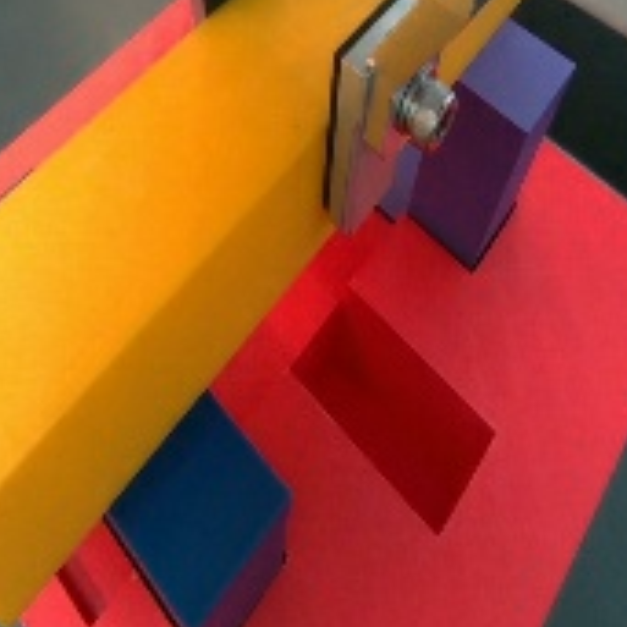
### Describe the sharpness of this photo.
The photo is low-resolution and slightly soft, with blurry fine detail.

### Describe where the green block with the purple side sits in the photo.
The block with the purple side near the bottom left has a blue top, not a green one.

### The spot at pixel (144,148) vs the spot at pixel (75,60): is the first one nearer the camera? Return a boolean.
true

### Q: distance between the spot at pixel (38,350) and the spot at pixel (75,60)?
0.27 metres

### Could you estimate how far the spot at pixel (31,511) is from the camera?
0.09 metres

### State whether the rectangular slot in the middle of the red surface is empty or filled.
Empty

